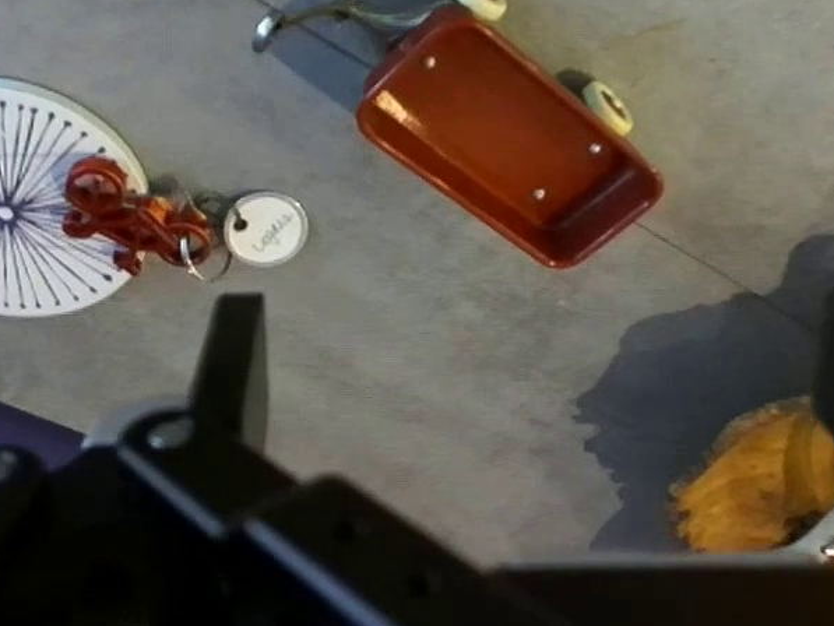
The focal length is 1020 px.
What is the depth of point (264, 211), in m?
0.377
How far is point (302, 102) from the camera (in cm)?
35.2
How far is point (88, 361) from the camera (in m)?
0.426
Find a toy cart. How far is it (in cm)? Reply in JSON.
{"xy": [517, 147], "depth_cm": 33.7}
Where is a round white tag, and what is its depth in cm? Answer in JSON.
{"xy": [263, 224], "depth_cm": 38.0}
